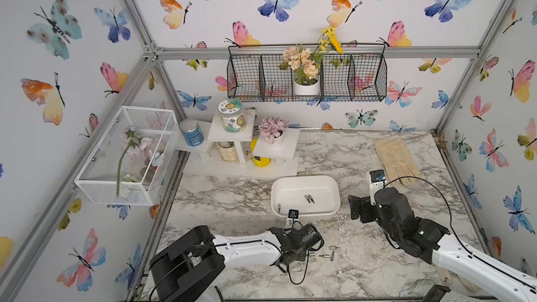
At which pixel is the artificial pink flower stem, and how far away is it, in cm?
(131, 138), 75.8 cm
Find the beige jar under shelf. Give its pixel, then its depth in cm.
(227, 150), 104.9 cm
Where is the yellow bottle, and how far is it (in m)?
(259, 161), 1.051 m
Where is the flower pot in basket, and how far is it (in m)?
(304, 65), 0.825 m
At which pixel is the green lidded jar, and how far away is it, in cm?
(233, 119), 86.6 cm
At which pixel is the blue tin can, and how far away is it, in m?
(194, 136), 0.925 m
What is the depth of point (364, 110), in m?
1.185
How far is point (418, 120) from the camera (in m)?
1.216
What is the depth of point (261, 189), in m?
1.034
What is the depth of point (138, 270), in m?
0.890
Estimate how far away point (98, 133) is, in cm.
68.3
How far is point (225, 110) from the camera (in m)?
0.855
